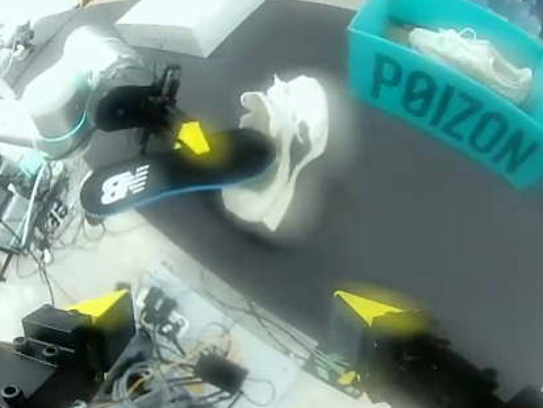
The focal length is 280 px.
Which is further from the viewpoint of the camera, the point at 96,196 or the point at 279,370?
the point at 279,370

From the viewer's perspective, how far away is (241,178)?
316 mm

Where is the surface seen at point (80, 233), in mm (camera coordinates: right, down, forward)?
(-1166, 194, 1419)

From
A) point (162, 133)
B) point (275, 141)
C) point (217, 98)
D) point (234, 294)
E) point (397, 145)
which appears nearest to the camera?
point (162, 133)

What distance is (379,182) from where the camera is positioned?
1.412ft

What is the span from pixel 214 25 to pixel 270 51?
0.521 feet

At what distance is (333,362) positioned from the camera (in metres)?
0.98

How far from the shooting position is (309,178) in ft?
1.49

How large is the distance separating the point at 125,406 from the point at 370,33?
51.38 inches

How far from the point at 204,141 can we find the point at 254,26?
495 mm

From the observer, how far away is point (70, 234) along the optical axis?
1433 millimetres

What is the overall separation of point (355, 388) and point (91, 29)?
1392 millimetres

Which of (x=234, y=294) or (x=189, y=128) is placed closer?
(x=189, y=128)

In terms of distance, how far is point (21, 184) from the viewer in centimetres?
144.7

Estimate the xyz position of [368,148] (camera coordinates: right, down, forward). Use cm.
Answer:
(17.0, -9.4, 45.4)

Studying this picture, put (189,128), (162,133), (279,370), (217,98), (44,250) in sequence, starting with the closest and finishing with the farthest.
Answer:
1. (189,128)
2. (162,133)
3. (217,98)
4. (279,370)
5. (44,250)

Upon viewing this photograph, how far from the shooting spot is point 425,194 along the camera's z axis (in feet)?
1.34

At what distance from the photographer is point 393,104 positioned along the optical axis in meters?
0.44

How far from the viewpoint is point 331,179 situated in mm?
447

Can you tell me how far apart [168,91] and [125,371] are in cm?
109.1

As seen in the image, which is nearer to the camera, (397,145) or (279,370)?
(397,145)

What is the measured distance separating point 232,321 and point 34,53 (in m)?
1.92

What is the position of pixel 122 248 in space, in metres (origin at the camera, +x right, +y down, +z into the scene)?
(-0.791, 0.244, 1.329)
